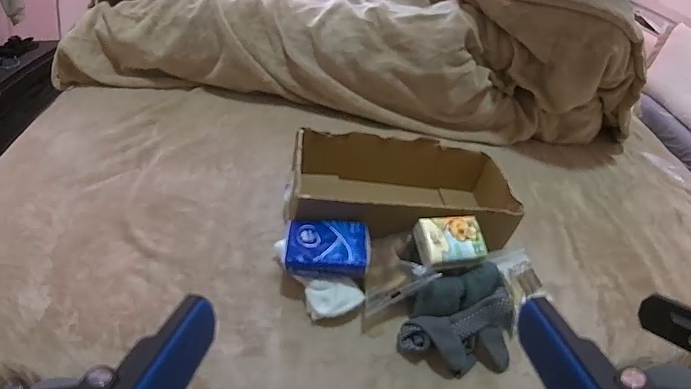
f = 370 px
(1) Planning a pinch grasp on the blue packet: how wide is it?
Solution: 0.074 m.
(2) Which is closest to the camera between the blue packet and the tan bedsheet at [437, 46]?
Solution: The blue packet.
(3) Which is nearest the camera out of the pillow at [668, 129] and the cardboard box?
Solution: The cardboard box.
